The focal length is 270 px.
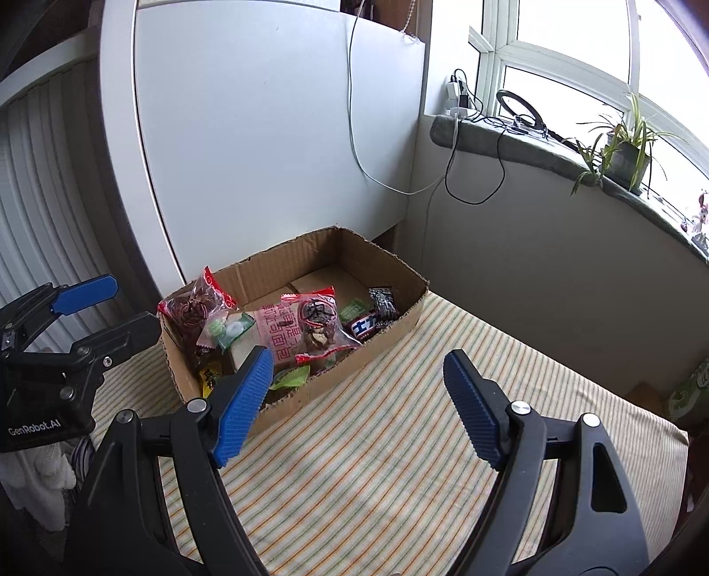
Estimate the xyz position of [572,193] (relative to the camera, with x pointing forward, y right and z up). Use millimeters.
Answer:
(436, 471, 190)

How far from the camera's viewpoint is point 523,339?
0.675 meters

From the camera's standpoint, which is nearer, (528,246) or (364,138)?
(364,138)

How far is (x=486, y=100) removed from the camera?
974 mm

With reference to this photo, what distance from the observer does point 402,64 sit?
0.449 m

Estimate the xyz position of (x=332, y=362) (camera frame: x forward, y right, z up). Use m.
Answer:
(0.216, -0.020, -0.067)

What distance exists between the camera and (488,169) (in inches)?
21.76

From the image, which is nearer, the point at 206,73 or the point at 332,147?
the point at 206,73

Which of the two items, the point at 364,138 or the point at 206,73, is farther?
the point at 364,138

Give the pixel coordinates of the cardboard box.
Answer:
(401, 328)

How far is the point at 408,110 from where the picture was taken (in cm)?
55.1

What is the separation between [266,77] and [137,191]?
0.699 ft

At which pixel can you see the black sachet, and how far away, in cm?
[383,304], 29.2 cm

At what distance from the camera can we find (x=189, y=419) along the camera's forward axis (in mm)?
62

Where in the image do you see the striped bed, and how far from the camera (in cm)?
(399, 443), 21.2 cm

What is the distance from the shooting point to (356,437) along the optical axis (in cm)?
21.6

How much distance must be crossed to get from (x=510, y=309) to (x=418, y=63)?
2.240 ft

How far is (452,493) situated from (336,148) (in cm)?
50.9

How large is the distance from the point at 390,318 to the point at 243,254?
0.801 ft

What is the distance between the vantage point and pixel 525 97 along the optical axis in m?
0.879
